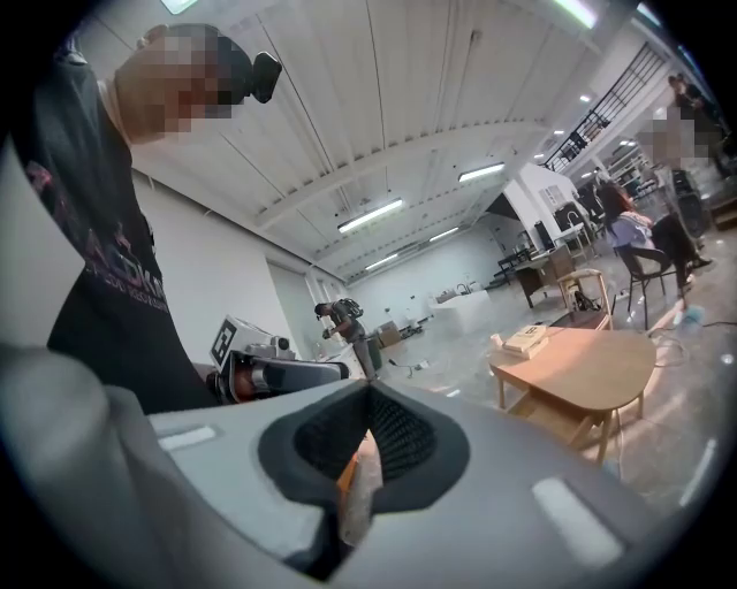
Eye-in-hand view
Comparing how far the spot at pixel 355,174 and the spot at pixel 450,342 are from the camera, the farther is the spot at pixel 450,342.
Taking depth into account, the spot at pixel 386,266 and the spot at pixel 450,342 are 2.9 m apart.
From the viewpoint of this photo, the spot at pixel 464,310 is 3.0 m away.
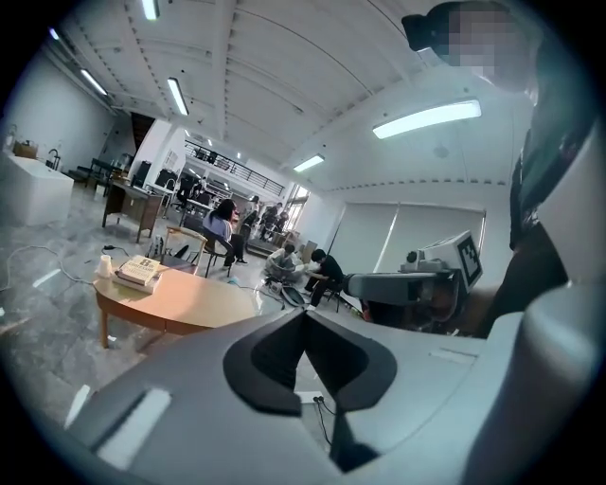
Comparing how far the spot at pixel 190,326 and the spot at pixel 338,205 are from the camera, the farther is the spot at pixel 338,205.
Taking depth into account, the spot at pixel 364,227 and the spot at pixel 338,205 are 1.3 m apart.
From the viewpoint of this photo, the spot at pixel 291,135 is 2.7 m away.
